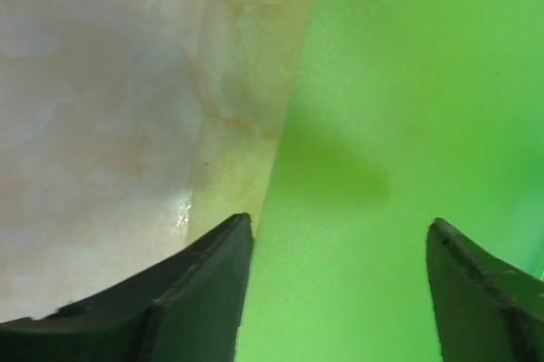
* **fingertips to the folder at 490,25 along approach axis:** 0.10m
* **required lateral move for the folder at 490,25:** right
